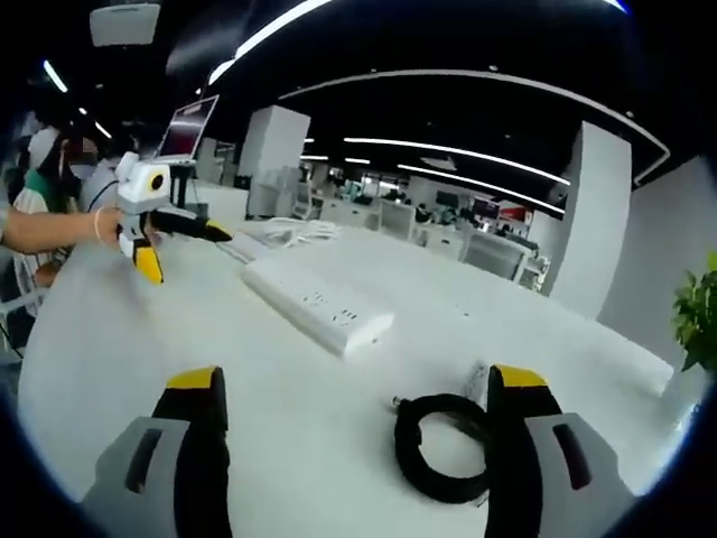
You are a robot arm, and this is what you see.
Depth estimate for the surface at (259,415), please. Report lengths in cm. 13.6 centimetres
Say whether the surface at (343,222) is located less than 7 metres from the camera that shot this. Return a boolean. True
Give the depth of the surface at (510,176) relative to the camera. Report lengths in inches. 153.5 inches
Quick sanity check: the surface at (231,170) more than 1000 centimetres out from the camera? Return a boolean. False
